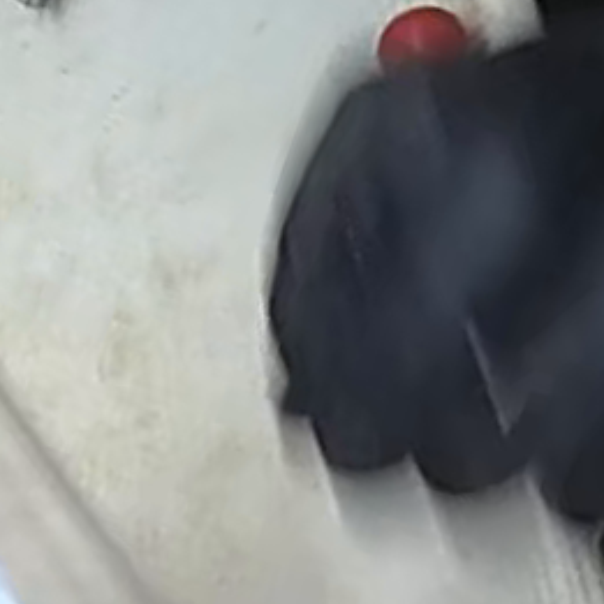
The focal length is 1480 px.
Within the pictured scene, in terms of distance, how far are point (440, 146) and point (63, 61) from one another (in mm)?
300

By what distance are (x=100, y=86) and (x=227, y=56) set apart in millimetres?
42

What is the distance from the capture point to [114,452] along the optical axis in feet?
1.385

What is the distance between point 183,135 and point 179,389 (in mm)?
83

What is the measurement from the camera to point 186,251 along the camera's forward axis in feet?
1.465

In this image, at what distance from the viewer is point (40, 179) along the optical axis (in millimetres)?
454

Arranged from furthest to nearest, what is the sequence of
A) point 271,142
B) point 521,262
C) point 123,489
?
point 271,142
point 123,489
point 521,262

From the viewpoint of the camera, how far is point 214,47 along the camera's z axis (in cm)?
47.4

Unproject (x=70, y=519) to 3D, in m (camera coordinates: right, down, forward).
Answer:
(-0.065, 0.061, 0.413)

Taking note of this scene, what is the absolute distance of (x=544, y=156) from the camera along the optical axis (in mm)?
183

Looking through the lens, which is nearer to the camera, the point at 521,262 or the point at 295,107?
the point at 521,262

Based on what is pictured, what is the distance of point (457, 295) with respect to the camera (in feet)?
0.613

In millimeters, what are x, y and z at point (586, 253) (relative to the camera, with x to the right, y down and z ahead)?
(33, -6, 180)

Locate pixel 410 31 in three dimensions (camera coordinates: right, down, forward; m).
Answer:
(0.032, -0.081, 0.450)

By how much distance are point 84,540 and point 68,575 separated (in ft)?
0.035

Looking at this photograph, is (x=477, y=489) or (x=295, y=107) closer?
(x=477, y=489)

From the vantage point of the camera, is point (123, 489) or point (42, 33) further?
point (42, 33)

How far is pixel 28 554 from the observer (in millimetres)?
409

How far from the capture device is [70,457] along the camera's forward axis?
16.59 inches

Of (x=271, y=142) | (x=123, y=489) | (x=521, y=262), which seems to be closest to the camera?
(x=521, y=262)

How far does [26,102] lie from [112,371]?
0.313 feet

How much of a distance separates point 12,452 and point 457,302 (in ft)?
0.844

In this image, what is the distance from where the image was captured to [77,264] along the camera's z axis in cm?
44.4
